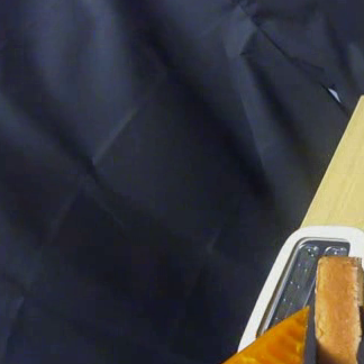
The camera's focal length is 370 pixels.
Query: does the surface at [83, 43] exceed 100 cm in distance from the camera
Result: nope
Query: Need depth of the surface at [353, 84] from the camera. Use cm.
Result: 94.3 cm
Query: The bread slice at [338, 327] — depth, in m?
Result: 0.110 m
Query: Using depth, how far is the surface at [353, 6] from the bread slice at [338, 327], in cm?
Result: 86.5 cm
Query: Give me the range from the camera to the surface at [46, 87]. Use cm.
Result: 82.8 cm
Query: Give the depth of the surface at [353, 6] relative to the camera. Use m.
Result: 0.707 m
